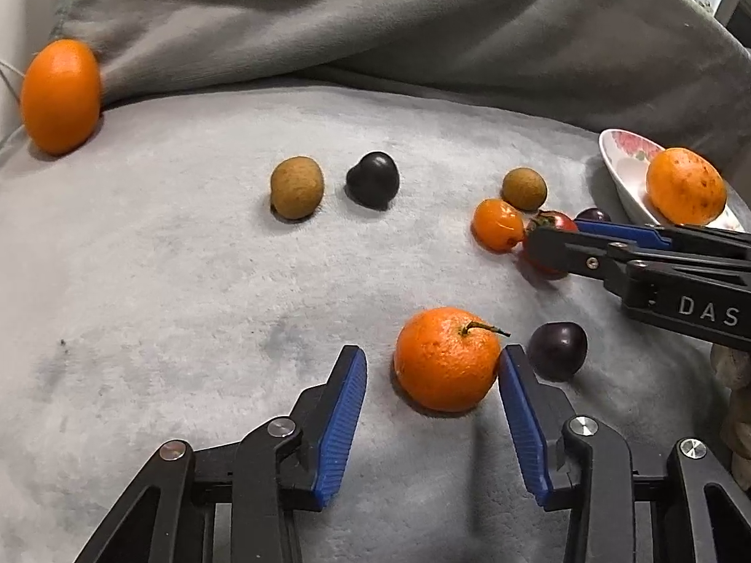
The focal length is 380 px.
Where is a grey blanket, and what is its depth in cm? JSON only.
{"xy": [131, 297], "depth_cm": 11.6}
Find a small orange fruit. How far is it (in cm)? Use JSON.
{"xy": [445, 361], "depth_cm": 11.2}
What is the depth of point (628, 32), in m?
0.273
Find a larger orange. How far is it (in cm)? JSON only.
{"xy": [684, 186], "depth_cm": 23.8}
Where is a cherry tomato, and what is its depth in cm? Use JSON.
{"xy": [496, 222], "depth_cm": 18.5}
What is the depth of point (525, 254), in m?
0.197
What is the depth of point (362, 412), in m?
0.119
